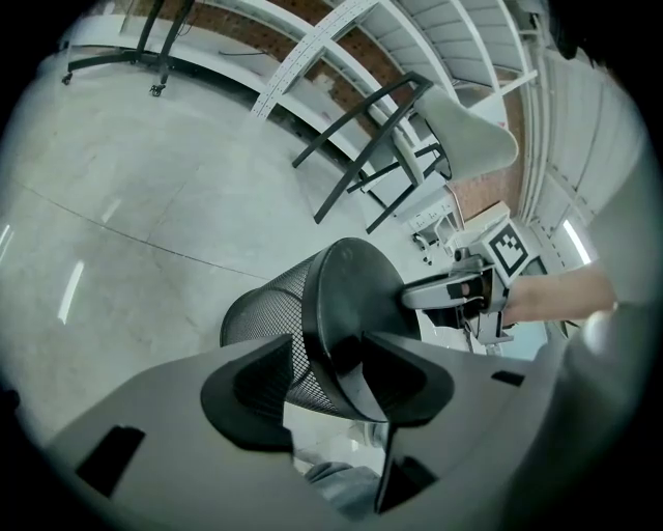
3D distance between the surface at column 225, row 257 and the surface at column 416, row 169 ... 70cm.
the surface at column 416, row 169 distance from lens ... 50cm.
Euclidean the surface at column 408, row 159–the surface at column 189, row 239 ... 69cm.
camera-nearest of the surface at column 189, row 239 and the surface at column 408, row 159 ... The surface at column 189, row 239.
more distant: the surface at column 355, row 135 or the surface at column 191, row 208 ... The surface at column 355, row 135.
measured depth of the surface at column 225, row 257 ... 32cm.
